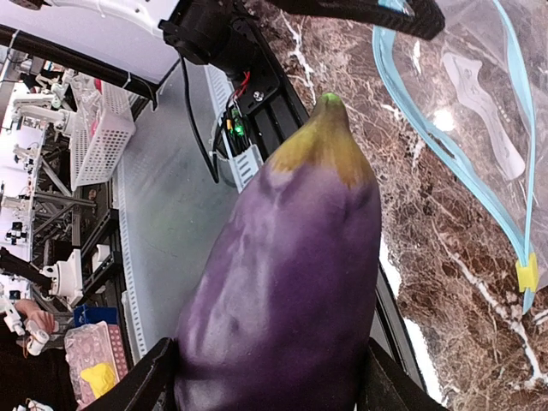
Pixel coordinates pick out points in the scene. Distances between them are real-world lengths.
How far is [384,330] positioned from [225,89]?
0.403 meters

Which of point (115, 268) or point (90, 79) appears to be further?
point (90, 79)

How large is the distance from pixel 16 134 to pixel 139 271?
384.5 cm

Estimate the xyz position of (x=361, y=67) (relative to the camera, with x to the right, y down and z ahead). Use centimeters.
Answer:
(10.7, -15.6, 29.3)

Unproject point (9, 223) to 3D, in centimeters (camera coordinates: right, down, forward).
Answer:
(-287.7, 19.0, 241.9)

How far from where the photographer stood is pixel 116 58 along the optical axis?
52.8cm

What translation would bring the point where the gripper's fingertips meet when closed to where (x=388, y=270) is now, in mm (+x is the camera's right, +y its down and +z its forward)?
(110, 6, 152)

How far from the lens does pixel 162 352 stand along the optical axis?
8.0cm

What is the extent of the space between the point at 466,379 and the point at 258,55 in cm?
46.4

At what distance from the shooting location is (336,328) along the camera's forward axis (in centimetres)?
7.2

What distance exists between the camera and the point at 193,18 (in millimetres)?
296

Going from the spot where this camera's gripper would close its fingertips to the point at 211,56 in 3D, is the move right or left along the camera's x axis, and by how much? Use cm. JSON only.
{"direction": "left", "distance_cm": 7.2}

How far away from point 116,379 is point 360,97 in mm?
716

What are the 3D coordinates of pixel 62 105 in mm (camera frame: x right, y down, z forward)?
(-794, -392, 912)

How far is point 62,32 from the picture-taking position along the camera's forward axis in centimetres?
41.8

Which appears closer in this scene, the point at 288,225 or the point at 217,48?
the point at 288,225

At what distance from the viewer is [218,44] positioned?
348 millimetres

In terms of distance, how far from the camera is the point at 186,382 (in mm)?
75

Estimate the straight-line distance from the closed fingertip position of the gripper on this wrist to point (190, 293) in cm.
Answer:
34.8

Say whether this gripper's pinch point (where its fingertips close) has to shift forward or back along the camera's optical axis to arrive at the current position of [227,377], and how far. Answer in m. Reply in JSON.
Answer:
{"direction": "back", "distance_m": 0.024}

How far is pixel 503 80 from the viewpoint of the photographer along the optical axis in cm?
19.1

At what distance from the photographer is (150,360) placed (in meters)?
0.075

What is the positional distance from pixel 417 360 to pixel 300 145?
0.235 metres

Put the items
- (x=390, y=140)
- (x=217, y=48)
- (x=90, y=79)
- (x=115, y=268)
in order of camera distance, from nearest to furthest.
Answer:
(x=390, y=140) → (x=217, y=48) → (x=115, y=268) → (x=90, y=79)

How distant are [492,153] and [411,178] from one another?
0.264 ft

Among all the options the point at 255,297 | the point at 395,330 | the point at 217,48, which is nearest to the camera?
the point at 255,297
